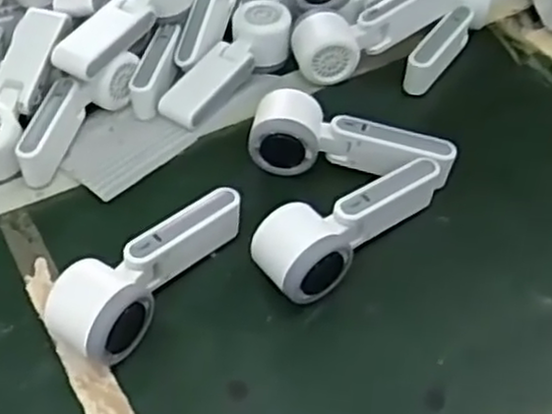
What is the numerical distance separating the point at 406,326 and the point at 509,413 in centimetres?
8.7

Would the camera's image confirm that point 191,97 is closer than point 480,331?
No

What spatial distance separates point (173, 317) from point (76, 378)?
82 millimetres

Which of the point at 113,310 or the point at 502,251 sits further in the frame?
the point at 502,251

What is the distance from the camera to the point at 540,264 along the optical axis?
1.911 feet

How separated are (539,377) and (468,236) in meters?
0.13

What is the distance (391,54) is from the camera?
2.339 feet

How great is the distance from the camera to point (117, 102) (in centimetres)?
67.9

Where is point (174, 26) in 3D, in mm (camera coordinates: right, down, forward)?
(-99, -176, 705)

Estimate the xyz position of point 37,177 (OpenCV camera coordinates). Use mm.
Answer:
(-203, -25, 615)

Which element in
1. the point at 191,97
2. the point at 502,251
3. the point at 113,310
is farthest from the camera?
the point at 191,97

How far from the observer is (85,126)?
67.1cm

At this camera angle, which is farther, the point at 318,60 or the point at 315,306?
the point at 318,60

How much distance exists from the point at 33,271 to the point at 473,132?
1.430ft

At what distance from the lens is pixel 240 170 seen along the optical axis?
64.4cm

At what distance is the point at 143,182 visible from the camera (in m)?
0.62

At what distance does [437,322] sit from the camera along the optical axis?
54.7 centimetres

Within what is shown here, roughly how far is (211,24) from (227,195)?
217mm

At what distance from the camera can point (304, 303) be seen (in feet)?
1.79

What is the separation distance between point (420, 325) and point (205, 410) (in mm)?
167

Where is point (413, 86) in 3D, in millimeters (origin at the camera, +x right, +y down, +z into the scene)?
(131, -116, 708)

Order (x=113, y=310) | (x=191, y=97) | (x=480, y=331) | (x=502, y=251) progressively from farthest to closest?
(x=191, y=97) → (x=502, y=251) → (x=480, y=331) → (x=113, y=310)

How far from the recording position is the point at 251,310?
1.804 ft
